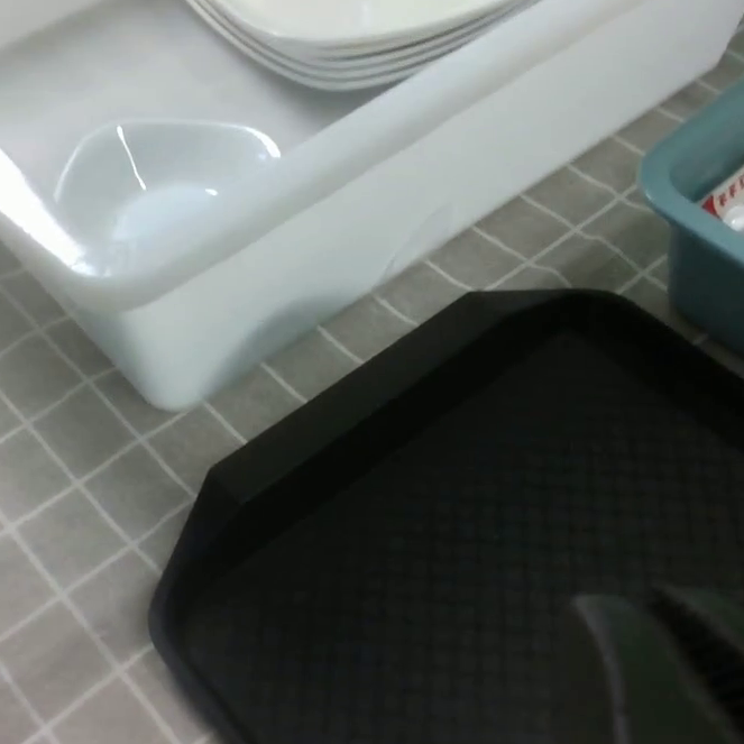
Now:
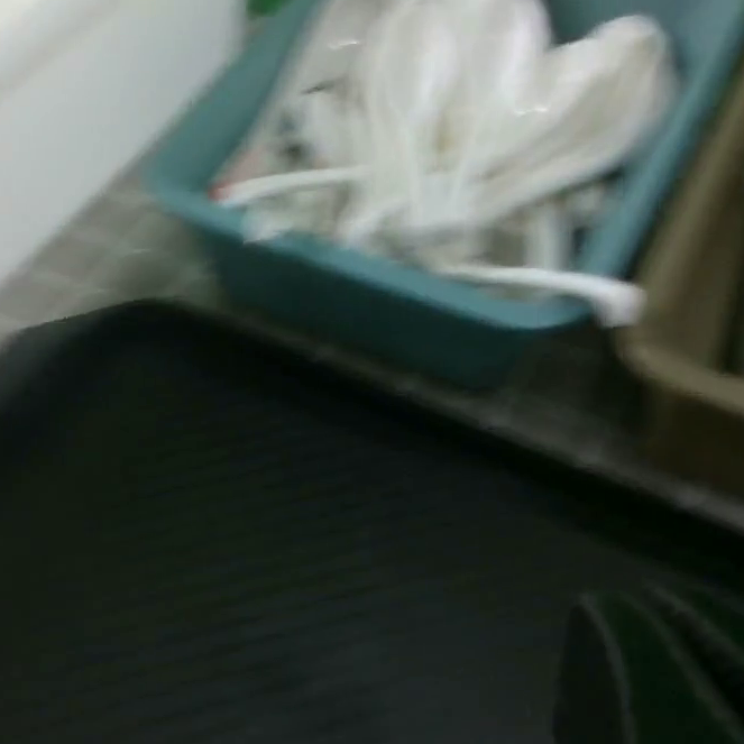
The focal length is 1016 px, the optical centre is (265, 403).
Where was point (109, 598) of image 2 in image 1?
[510, 574]
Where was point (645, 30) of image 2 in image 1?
out of view
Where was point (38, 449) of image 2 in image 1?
[463, 410]
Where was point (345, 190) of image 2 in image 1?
out of view
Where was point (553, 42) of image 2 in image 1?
out of view
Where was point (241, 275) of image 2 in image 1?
[713, 296]
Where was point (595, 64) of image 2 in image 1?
out of view
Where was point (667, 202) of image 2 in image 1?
out of view
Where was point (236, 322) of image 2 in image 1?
[681, 338]
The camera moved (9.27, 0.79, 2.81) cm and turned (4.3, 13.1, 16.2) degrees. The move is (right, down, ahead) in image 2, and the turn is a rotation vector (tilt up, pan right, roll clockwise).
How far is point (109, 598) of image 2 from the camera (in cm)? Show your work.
Same point in image 1: (510, 574)
Lens distortion: small
Without the rotation = (510, 574) rotated by (-4.3, -13.1, -16.2) degrees = (325, 604)
Parallax in x = 325 - 109 = 216 px
Pixels from centre = 325 - 265 = 60 px
Depth = (focal length * move right - pixels from centre * move ahead) / parallax = (1016 * 9.27 - 60 * 2.81) / 216 = (9418.32 - 168.6) / 216 = 9249.72 / 216 = 42.8 cm
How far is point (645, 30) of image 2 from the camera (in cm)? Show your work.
Same point in image 1: out of view, so can't triangulate
Depth: about 50.8 cm
